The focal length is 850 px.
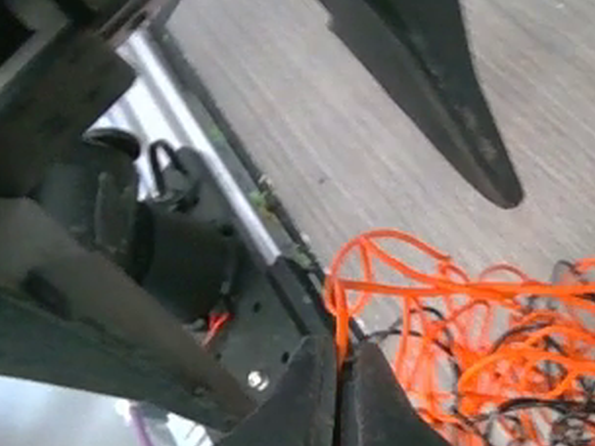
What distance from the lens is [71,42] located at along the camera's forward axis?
0.489ft

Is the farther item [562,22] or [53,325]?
[562,22]

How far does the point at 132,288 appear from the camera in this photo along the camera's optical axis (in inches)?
7.42

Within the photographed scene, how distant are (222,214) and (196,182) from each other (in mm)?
38

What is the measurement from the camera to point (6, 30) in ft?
0.503

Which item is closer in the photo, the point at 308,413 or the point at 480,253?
the point at 308,413

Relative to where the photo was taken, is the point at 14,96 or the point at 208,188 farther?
the point at 208,188

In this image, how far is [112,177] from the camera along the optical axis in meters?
0.432

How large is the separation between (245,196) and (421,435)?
0.434 meters

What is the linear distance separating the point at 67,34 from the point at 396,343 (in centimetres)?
28.8

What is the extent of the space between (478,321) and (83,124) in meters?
0.236

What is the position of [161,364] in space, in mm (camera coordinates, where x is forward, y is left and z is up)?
(164, 26, -27)

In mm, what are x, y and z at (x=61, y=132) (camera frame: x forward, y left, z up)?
(179, 48, 19)

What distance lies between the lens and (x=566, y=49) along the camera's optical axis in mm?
380

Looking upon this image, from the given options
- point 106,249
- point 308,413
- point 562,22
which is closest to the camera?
point 308,413

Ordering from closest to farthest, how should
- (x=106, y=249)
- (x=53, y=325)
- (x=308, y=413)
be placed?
(x=308, y=413), (x=53, y=325), (x=106, y=249)

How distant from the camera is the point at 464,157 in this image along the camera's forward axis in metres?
0.176

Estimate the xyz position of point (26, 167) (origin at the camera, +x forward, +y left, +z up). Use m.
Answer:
(0.178, 0.055, 0.011)

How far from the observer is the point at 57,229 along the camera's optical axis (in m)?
0.187

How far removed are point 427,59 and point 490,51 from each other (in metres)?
0.272

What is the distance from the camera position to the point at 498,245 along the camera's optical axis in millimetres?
379

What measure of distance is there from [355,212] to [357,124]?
51mm

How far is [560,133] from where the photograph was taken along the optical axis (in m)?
0.370
